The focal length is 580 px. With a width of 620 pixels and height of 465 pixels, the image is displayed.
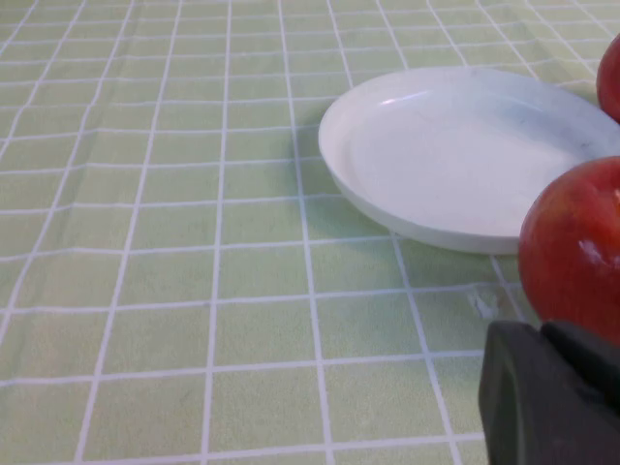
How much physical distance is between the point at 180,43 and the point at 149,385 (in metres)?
0.359

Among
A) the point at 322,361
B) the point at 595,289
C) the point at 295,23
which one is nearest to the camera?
the point at 595,289

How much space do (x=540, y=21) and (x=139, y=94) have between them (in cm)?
36.6

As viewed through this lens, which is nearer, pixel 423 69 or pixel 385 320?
pixel 385 320

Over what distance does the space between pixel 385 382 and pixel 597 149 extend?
0.726ft

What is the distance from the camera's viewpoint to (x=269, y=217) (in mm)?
338

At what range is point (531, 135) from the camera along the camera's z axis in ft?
1.283

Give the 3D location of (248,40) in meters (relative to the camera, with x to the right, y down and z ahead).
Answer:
(-0.051, -0.178, 0.523)

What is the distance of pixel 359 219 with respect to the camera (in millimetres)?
335

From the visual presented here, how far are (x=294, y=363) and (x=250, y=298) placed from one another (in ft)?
0.150

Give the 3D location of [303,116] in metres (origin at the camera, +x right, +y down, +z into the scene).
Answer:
(-0.002, -0.089, 0.423)

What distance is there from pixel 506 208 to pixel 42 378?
25.5 centimetres

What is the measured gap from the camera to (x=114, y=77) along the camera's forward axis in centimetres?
47.3

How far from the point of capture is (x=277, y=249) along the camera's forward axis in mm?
317

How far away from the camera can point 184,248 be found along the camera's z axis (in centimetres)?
31.9

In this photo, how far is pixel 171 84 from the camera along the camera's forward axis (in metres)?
0.461

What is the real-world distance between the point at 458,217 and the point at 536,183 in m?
0.060

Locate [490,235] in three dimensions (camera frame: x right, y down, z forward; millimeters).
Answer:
(92, -2, 295)

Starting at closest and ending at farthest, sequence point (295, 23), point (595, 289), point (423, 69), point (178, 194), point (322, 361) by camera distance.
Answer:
point (595, 289) → point (322, 361) → point (178, 194) → point (423, 69) → point (295, 23)

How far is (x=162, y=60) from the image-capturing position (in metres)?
0.494

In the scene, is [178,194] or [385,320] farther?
[178,194]

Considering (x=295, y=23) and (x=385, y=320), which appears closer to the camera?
(x=385, y=320)

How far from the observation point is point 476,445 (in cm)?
23.1
